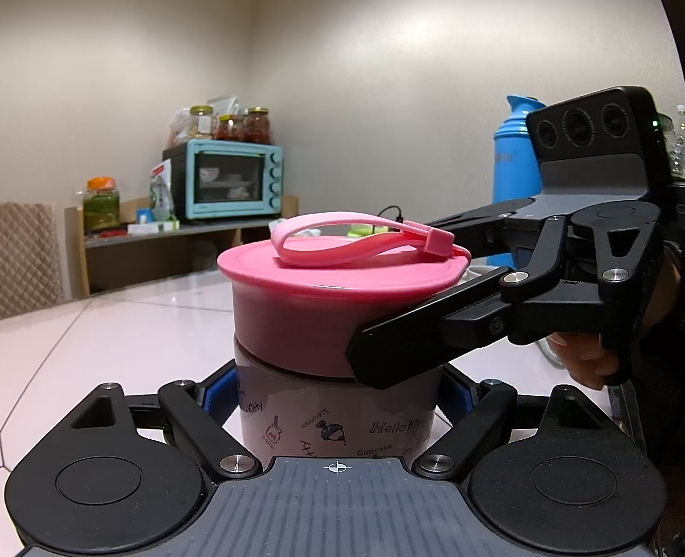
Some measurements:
**closer one? the upright bottle @ x=336, y=420 / the surface at x=244, y=185**
The upright bottle @ x=336, y=420 is the nearer one.

**Is it the case that the surface at x=130, y=79 is closer to the camera than the surface at x=207, y=32?**
yep

**what depth is the surface at x=174, y=256 at**
120.6 centimeters or so.

**am i right that the surface at x=288, y=175 is further from camera than the surface at x=420, y=187**
yep

**What is the distance between the surface at x=420, y=187 and the surface at x=288, y=175, measured point to point?**
Roughly 57.2 centimeters in a straight line.

**the depth at the surface at x=230, y=178?**
120.1 centimeters, roughly.

**In three-dimensional space, how far apart are the surface at x=130, y=79 and the upright bottle @ x=336, y=420?**
144.8 centimeters

**how far the surface at x=207, y=32 from the surface at x=244, y=185**
Roughly 79.8 centimeters.

